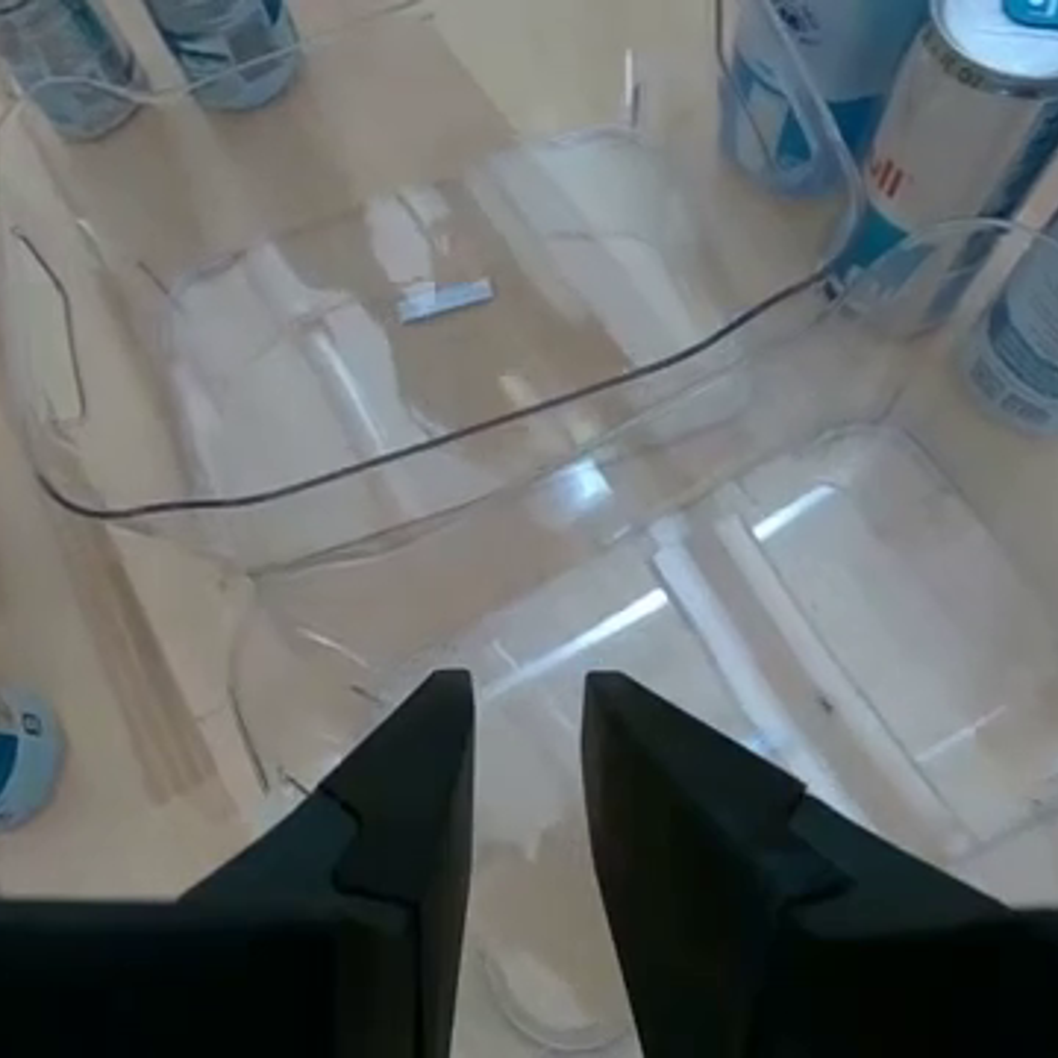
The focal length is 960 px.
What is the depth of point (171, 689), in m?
0.365
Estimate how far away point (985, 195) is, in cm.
27.5
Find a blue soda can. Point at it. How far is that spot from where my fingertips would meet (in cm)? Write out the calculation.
Where the fingertips would meet: pixel (530, 698), depth ≈ 10.9 cm
Blue soda can: pixel (210, 48), depth ≈ 41.4 cm
Ahead = object depth - fingertip depth = 41.4 - 10.9 = 30.5 cm
Right of the fingertips ≈ -11.0 cm
Down from the fingertips ≈ -23.1 cm
Total distance = √(ahead² + right² + down²) = √(30.5² + (-11.0)² + (-23.1)²) = 39.8 cm
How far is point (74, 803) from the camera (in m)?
0.358
